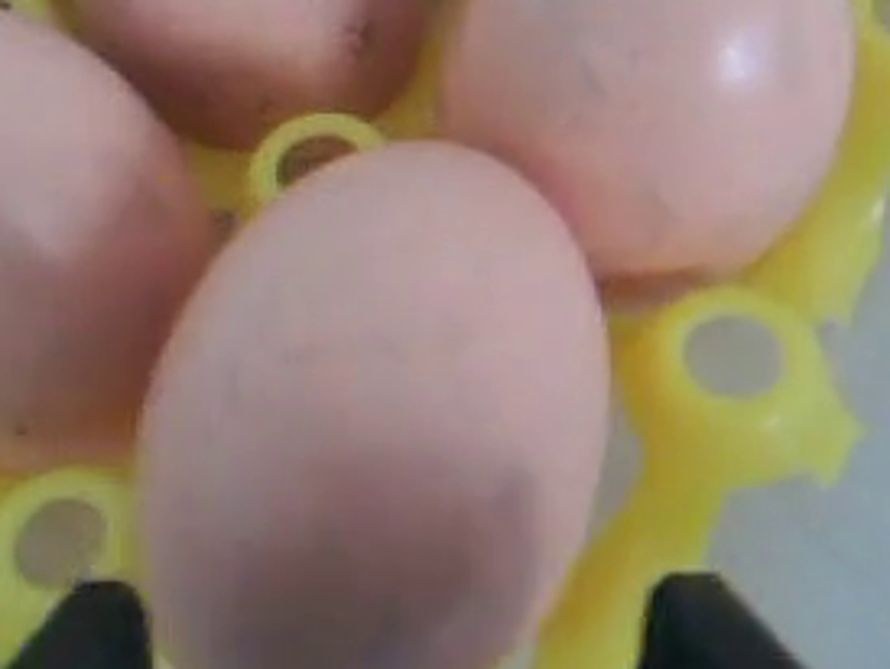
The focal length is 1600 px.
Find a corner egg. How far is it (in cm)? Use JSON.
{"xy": [371, 436], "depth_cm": 12.3}
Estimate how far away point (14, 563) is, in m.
0.152
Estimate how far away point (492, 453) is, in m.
0.126
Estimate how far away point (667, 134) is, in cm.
15.0
